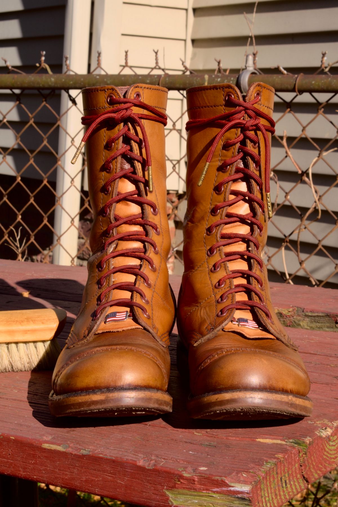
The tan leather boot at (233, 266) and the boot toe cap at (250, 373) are one hundred forty-two millimetres apart.
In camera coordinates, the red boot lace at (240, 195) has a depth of seven hundred eighty-five millimetres.
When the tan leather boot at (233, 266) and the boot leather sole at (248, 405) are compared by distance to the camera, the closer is the boot leather sole.
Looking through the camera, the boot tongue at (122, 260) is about seven hundred seventy millimetres away.
